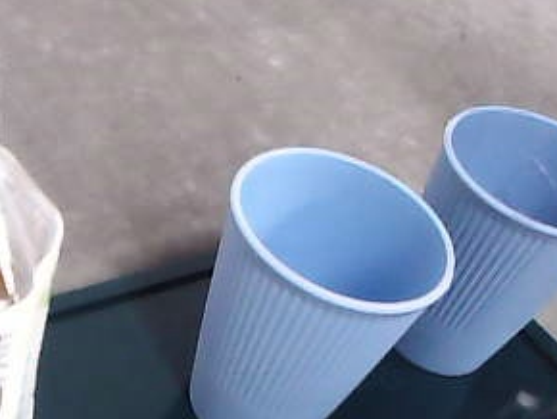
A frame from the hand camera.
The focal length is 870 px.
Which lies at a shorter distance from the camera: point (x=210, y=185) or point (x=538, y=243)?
Point (x=538, y=243)
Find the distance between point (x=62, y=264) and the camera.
~40.9 cm
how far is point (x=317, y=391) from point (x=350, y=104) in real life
~31.3 cm
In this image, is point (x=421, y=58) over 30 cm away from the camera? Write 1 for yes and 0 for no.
1
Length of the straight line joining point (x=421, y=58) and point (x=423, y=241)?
~37.0 cm
